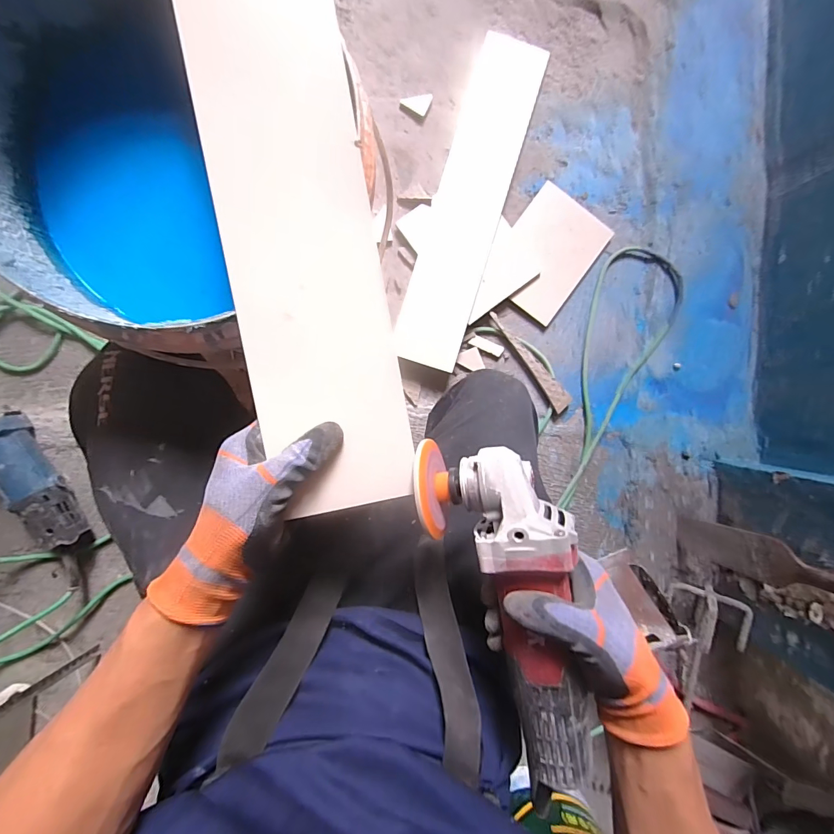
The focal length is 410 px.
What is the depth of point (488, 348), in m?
0.669
